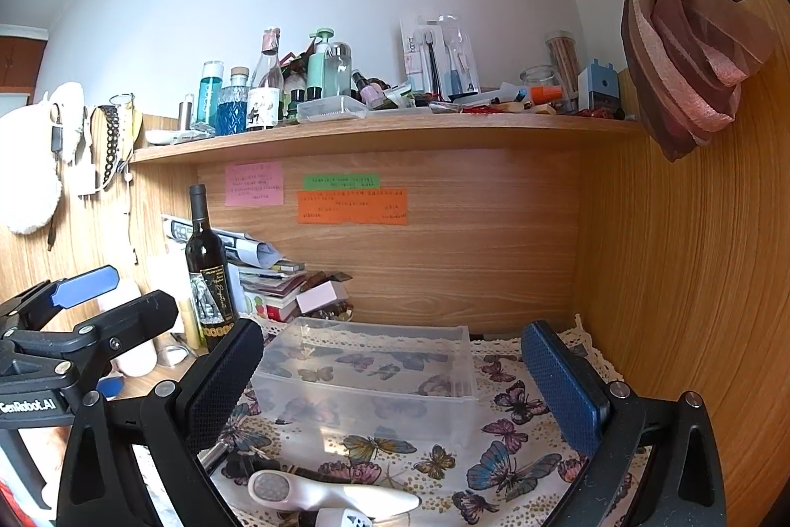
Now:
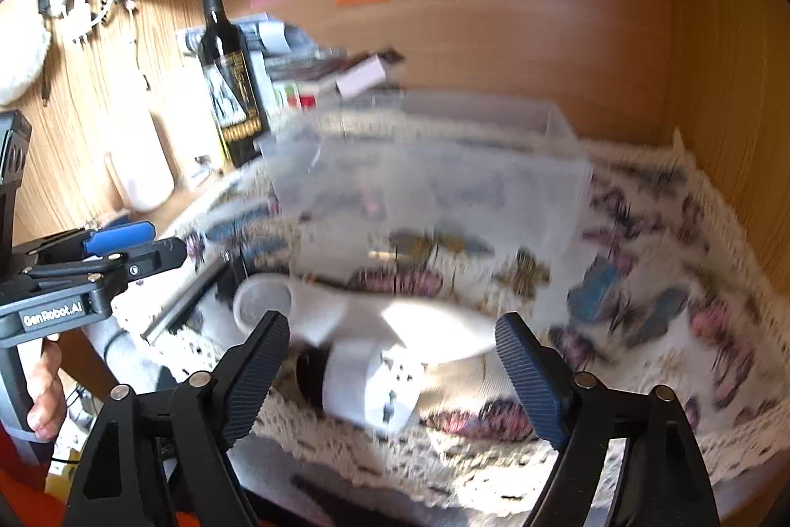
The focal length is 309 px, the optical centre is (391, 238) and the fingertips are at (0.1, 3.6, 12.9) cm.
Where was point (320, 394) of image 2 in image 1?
out of view
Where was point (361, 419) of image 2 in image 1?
out of view
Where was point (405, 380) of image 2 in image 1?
out of view
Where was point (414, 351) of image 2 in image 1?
[365, 512]
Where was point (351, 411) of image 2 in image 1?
out of view
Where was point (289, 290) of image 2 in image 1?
[287, 480]
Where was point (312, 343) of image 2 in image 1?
[305, 509]
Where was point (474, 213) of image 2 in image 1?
[402, 421]
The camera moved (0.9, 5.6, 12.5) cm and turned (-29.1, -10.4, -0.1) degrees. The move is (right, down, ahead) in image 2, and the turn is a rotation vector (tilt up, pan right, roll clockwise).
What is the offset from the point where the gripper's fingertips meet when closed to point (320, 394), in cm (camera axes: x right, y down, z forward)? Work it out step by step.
In image 1: out of view, so can't triangulate
Estimated depth: about 12.5 cm
Right of the camera: about -3.2 cm
Down from the camera: about 7.1 cm
From the fingertips = (right, down, depth) - fingertips = (-3.2, 7.1, 12.5) - (0.1, 3.6, 12.9) = (-3.3, 3.5, -0.4) cm
Would the fingertips close on that exact spot? no
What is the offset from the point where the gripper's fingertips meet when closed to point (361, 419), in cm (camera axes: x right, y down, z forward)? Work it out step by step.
In image 1: out of view, so can't triangulate
Estimated depth: about 11.5 cm
Right of the camera: about -1.3 cm
Down from the camera: about 7.7 cm
From the fingertips = (right, down, depth) - fingertips = (-1.3, 7.7, 11.5) - (0.1, 3.6, 12.9) = (-1.4, 4.1, -1.4) cm
Would the fingertips close on that exact spot? no
